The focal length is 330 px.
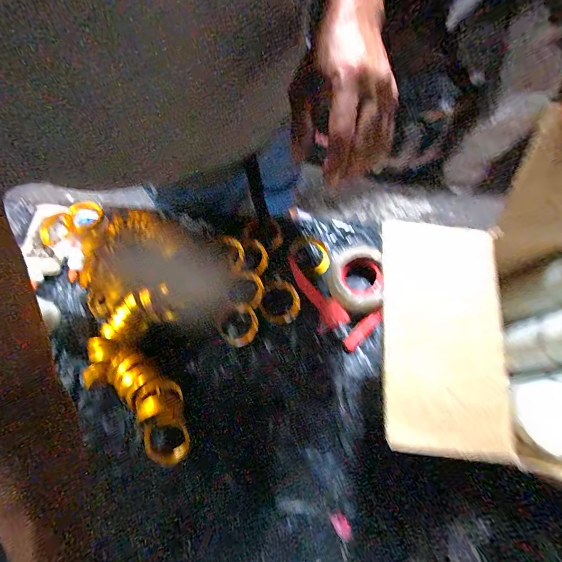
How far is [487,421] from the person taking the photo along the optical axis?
340 mm

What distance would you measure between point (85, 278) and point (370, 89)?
547 millimetres

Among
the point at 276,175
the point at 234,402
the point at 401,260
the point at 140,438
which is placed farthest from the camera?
the point at 276,175

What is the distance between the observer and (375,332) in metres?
0.579

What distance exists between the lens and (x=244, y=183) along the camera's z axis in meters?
0.589

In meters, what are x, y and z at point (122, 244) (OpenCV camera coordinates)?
(-0.281, -0.064, 0.554)

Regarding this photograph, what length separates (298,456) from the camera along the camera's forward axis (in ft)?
1.676

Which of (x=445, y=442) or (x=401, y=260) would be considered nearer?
(x=445, y=442)

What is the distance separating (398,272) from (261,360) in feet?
0.908

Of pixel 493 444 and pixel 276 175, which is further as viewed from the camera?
pixel 276 175

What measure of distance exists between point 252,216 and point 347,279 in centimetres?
21.1

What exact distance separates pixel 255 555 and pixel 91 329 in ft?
1.469

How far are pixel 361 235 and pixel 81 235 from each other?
1.706ft

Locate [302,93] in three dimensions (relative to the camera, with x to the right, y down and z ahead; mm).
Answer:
(17, -170, 310)

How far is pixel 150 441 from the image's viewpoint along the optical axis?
1.536 ft

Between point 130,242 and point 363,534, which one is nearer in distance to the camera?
point 363,534

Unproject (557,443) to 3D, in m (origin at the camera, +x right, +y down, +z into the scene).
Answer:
(0.283, 0.169, 0.365)

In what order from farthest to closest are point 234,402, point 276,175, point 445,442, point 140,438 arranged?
1. point 276,175
2. point 234,402
3. point 140,438
4. point 445,442

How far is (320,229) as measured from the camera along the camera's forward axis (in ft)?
2.117

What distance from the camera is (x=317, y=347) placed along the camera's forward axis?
0.570 metres

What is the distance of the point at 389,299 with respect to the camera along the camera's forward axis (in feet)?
1.247

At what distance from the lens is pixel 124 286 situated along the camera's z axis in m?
0.527

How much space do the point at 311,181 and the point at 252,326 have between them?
0.908 feet
